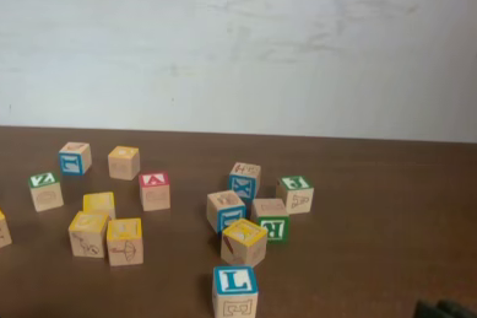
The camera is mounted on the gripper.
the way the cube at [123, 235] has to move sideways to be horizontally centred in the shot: right.
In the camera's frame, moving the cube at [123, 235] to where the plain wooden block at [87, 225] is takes 3 cm left, 1 cm up and 1 cm forward.
